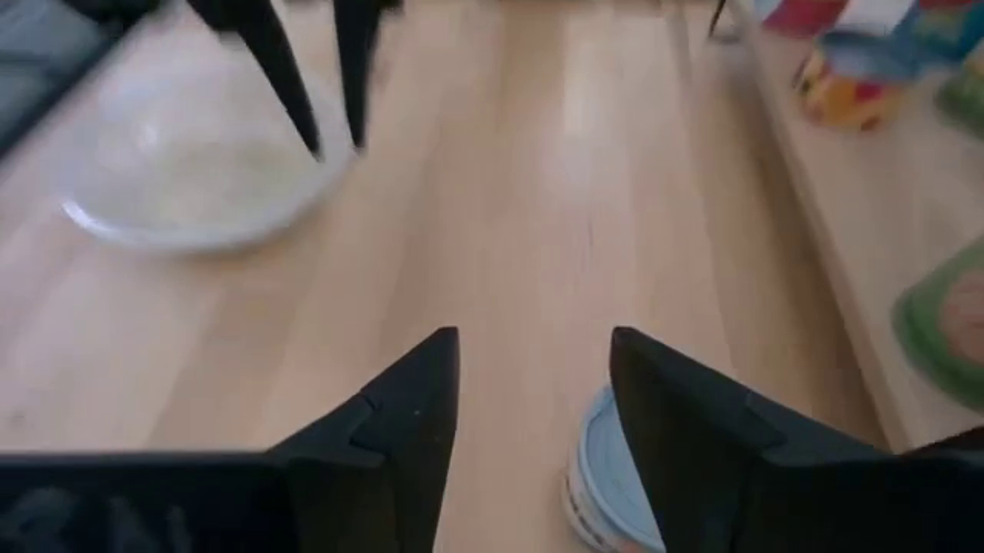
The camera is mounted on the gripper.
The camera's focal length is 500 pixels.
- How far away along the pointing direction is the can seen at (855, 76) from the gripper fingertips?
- Roughly 0.215 metres.
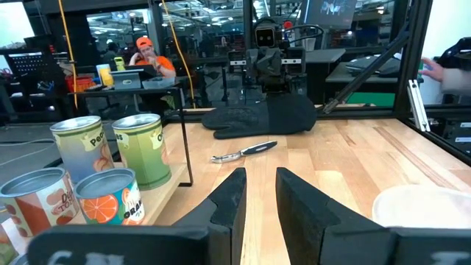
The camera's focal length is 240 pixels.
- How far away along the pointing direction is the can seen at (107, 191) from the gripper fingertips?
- Roughly 0.124 metres.
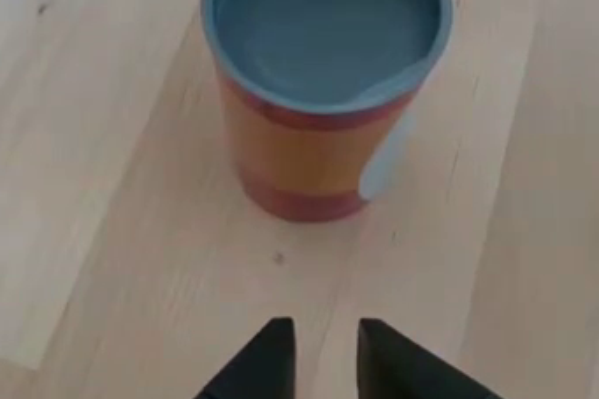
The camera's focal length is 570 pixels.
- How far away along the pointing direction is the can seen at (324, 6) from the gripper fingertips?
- Roughly 0.072 metres.
